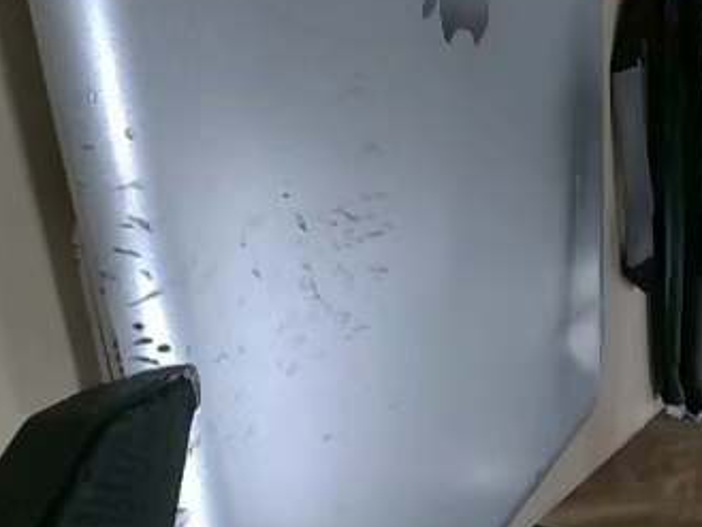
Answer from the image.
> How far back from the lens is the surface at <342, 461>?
0.188m
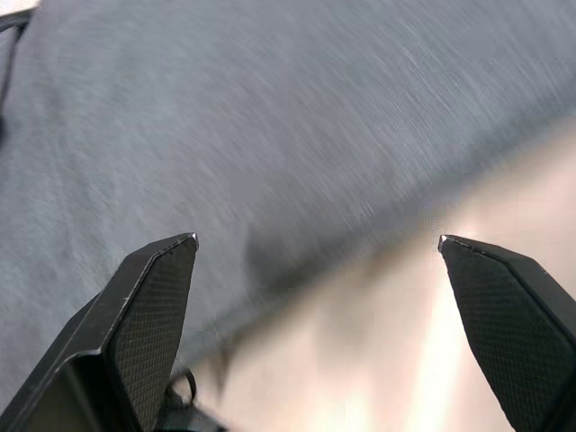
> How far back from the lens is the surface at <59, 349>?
0.059m
